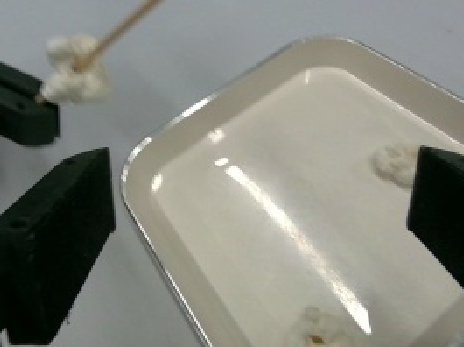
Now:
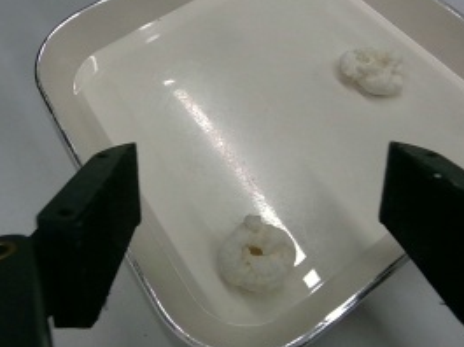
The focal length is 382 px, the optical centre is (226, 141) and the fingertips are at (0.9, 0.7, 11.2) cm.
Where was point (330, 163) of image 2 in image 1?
[376, 253]
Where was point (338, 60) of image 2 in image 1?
[373, 157]
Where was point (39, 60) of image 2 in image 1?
[123, 180]
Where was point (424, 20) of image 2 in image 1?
[447, 114]
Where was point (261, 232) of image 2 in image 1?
[320, 322]
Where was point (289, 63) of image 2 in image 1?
[330, 161]
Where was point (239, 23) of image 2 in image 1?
[283, 127]
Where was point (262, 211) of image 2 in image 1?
[319, 302]
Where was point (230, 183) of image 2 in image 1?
[287, 275]
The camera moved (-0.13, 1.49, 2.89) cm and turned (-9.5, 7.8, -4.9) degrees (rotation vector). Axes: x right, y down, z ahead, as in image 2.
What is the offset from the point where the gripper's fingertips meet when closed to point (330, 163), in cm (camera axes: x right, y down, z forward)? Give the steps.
Same point in image 1: (376, 253)
Lens distortion: small
Without the rotation = (376, 253) rotated by (9.5, -7.8, 4.9) degrees = (308, 193)
Parallax in y = 193 − 163 = 30 px
Pixels from centre = 193 − 141 = 52 px
Depth = (focal length × move down − pixels from centre × move ahead) ÷ parallax = (382 × 1.49 − 52 × 2.89) ÷ 30 = (569.18 − 150.28) ÷ 30 = 418.9 ÷ 30 = 14.0 cm
Right of the camera = (x − centre x) × depth ÷ focal length = (330 − 226) × 14.0 ÷ 382 = 3.8 cm
Down from the camera = (y − centre y) × depth ÷ focal length = (163 − 141) × 14.0 ÷ 382 = 0.8 cm
From the fingertips = (right, down, depth) − fingertips = (3.8, 0.8, 14.0) − (0.9, 0.7, 11.2) = (2.9, 0.1, 2.8) cm
Between the fingers? no
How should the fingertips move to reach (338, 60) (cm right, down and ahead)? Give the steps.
Same point in image 1: (373, 157)
Lens distortion: small
Without the rotation = (373, 157) rotated by (9.5, -7.8, 4.9) degrees = (317, 104)
Parallax in y = 104 − 60 = 44 px
Pixels from centre = 104 − 141 = -37 px
Depth = (focal length × move down − pixels from centre × move ahead) ÷ parallax = (382 × 1.49 − (-37) × 2.89) ÷ 44 = (569.18 − (-106.93)) ÷ 44 = 676.11 ÷ 44 = 15.4 cm
Right of the camera = (x − centre x) × depth ÷ focal length = (338 − 226) × 15.4 ÷ 382 = 4.5 cm
Down from the camera = (y − centre y) × depth ÷ focal length = (60 − 141) × 15.4 ÷ 382 = -3.3 cm
From the fingertips = (right, down, depth) − fingertips = (4.5, -3.3, 15.4) − (0.9, 0.7, 11.2) = (3.6, -4.0, 4.2) cm
Between the fingers? no
